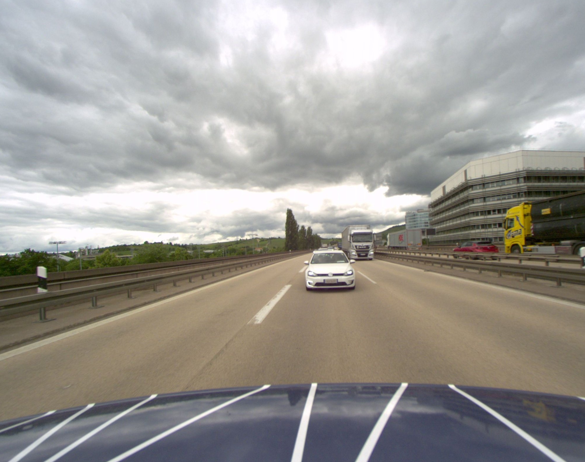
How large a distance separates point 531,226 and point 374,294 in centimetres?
1524

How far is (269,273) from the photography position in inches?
717

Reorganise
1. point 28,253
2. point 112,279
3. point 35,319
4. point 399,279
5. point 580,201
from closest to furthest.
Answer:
point 35,319, point 112,279, point 399,279, point 580,201, point 28,253

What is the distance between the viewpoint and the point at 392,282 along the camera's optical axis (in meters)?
11.6

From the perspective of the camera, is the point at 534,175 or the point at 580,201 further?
the point at 534,175

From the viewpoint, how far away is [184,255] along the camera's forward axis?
6962 centimetres

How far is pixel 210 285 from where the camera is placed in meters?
12.8

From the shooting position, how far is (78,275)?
834 cm

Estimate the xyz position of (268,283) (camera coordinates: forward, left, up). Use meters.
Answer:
(13.07, 1.09, -2.59)

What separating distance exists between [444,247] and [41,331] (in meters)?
51.6

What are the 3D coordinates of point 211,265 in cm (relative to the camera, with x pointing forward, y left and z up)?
(1750, 509, -223)

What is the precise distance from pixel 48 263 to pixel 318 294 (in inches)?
2528

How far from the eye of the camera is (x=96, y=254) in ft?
215

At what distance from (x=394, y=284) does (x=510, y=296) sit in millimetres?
4120

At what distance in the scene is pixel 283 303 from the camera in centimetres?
807

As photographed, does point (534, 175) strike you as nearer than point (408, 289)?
No

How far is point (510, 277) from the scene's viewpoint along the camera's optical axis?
32.9 ft

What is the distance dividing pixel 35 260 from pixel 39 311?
62942mm

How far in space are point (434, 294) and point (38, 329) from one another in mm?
10521

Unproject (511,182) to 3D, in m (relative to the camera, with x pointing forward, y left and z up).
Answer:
(75.45, -65.51, 14.59)

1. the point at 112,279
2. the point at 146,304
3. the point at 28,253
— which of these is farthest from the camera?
the point at 28,253

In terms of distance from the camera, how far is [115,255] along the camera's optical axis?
67.2 m

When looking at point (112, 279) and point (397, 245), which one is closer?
point (112, 279)
